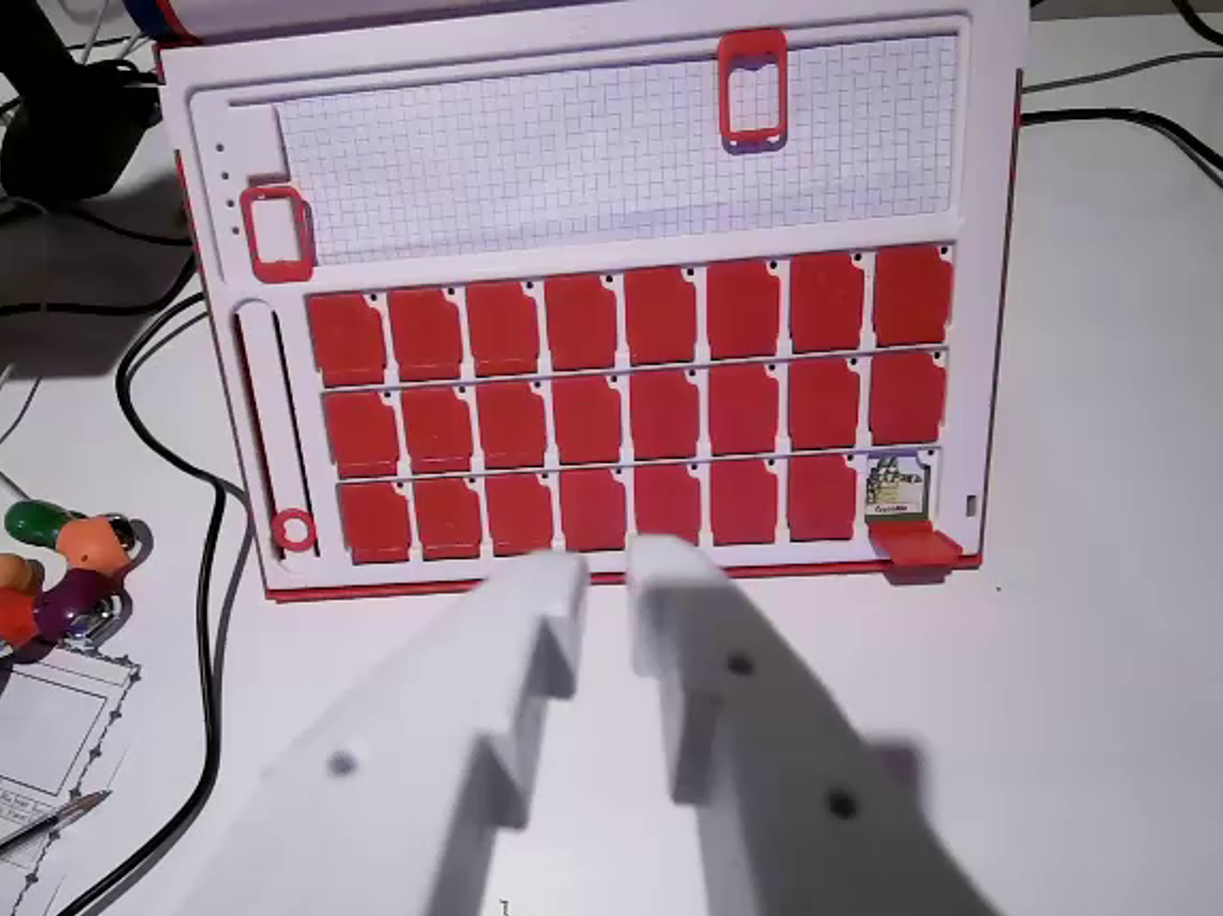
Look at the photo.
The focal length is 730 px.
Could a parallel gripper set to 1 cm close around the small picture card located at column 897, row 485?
No.
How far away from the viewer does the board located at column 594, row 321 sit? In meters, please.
0.291 m.
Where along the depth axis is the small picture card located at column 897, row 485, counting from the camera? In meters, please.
0.303 m.
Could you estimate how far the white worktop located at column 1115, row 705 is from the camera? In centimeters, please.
28.3 cm.
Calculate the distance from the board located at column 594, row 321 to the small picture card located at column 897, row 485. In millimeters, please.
141 mm.
